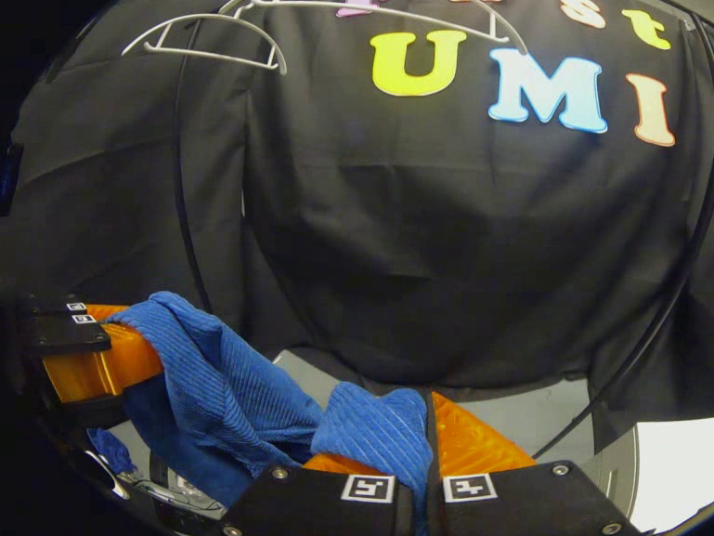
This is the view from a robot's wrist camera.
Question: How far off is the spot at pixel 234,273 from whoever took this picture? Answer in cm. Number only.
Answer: 98.0

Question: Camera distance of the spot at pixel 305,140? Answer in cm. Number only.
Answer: 86.7

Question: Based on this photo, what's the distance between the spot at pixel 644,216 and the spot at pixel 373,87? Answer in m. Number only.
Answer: 0.955

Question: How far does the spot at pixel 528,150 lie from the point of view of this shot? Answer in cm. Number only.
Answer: 63.2

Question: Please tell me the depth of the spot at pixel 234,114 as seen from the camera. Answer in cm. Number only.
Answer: 83.0

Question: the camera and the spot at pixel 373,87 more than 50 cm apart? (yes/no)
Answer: yes

